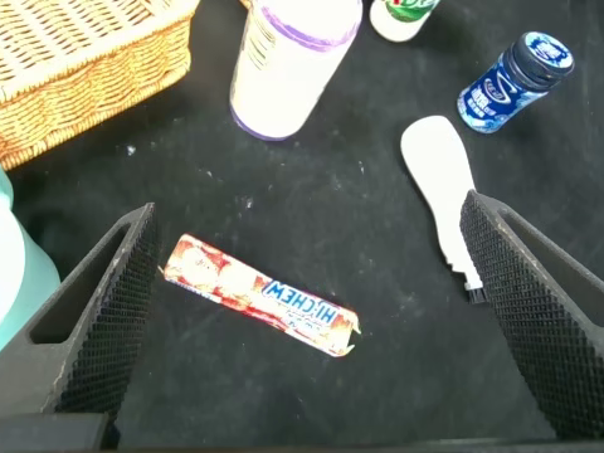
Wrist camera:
am i right that point (340, 120) is further from camera than point (247, 384)
Answer: Yes
What is the Euclidean distance between point (140, 98) and point (247, 384)?
Answer: 8.4 in
Range to point (434, 296)?
Answer: 12.3 in
What's the camera depth reading for point (313, 306)?
Answer: 10.2 in
Tell me the distance between the camera and point (385, 384).
Answer: 10.9 in
